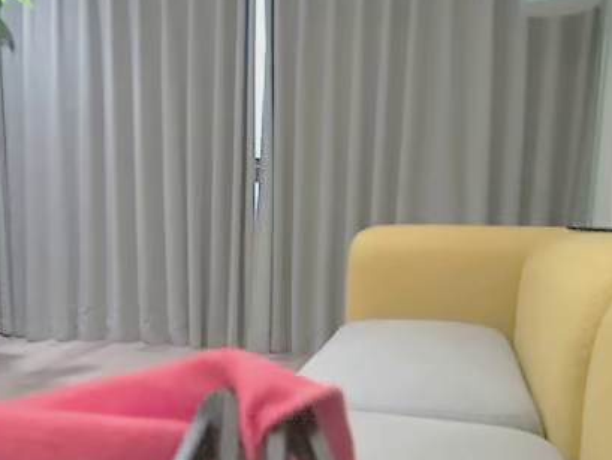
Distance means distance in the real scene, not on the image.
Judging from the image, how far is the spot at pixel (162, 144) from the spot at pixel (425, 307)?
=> ~172.1 centimeters.
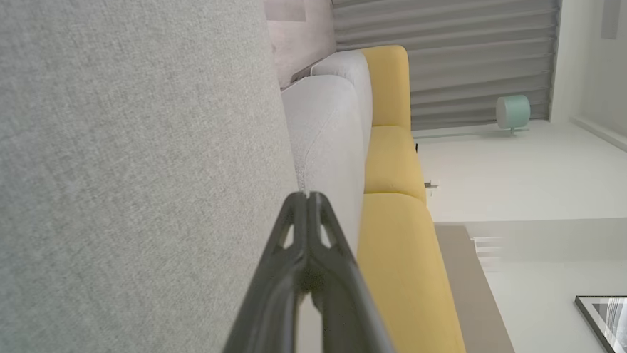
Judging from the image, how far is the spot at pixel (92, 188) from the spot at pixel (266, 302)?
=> ~9.7 centimeters.
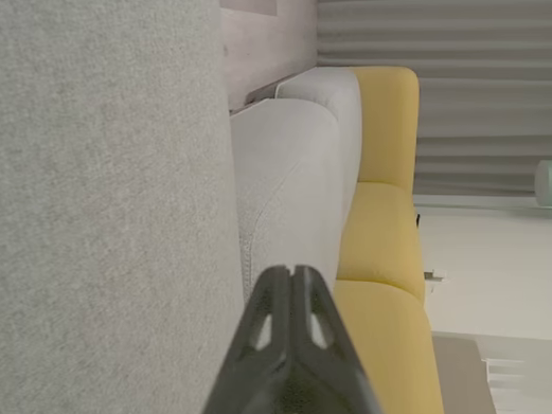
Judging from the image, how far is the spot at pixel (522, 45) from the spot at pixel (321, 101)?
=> ~224.1 centimeters.
